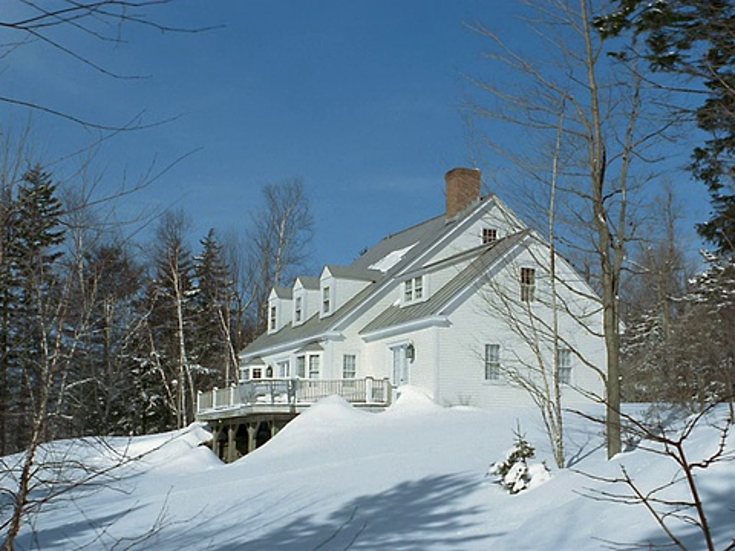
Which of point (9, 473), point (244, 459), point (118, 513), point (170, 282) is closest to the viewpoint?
point (9, 473)

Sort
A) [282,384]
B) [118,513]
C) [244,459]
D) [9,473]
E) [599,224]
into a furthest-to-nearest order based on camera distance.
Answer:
[282,384]
[244,459]
[118,513]
[599,224]
[9,473]

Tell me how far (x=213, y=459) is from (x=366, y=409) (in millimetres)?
4570

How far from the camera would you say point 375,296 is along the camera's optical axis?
1157 inches

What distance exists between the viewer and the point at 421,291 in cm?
2728

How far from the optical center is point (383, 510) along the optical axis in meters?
13.8

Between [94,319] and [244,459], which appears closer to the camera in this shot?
[94,319]

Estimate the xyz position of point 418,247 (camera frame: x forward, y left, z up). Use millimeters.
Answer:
(29404, -1746, 963)

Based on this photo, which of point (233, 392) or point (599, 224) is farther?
point (233, 392)

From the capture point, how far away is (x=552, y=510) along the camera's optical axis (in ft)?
35.7

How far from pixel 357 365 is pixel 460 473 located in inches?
532

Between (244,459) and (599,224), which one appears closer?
(599,224)

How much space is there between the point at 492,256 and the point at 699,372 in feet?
23.3

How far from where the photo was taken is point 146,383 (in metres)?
41.2

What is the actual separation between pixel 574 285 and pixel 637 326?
915cm

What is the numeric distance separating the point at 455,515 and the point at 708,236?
8.64 m

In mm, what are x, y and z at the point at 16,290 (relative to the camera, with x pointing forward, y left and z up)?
(6925, 2828, -117)

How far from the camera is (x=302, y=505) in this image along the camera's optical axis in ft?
48.1

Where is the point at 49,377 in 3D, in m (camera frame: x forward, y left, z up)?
(6.13, 2.26, -0.73)

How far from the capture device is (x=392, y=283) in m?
29.7

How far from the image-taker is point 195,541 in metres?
12.8

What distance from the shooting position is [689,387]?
20.2m

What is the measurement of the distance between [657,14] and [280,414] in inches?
662
